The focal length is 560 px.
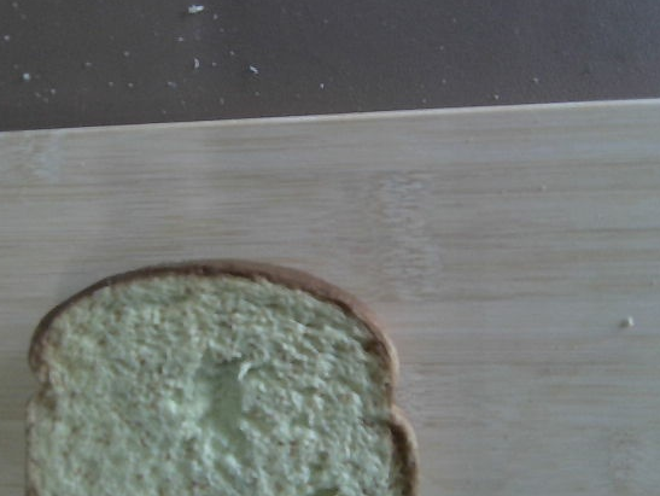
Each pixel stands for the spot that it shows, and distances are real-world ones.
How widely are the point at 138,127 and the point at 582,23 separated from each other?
0.454 ft

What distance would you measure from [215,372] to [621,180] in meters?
0.130

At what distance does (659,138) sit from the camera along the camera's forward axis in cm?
16.1

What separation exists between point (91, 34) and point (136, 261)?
0.250ft

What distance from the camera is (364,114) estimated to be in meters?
0.170

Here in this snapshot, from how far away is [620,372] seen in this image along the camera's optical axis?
0.551 ft

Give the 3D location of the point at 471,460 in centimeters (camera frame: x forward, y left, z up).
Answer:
(17.2, -4.3, -6.5)

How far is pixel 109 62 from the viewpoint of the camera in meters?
0.181

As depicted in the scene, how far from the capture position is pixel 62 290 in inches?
6.98

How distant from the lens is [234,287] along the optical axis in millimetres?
154

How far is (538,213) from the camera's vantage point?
0.165m

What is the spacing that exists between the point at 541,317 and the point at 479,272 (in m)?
0.023

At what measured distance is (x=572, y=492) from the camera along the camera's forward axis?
172 mm

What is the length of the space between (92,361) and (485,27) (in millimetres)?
153

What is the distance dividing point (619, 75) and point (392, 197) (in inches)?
3.03

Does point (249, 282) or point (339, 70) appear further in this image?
point (339, 70)

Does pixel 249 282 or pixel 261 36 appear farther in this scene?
pixel 261 36

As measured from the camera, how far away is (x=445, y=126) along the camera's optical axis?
165 mm

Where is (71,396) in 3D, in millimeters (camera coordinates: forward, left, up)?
(161, 75, -43)

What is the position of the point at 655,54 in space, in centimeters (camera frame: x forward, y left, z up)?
(16.7, -9.7, 5.7)
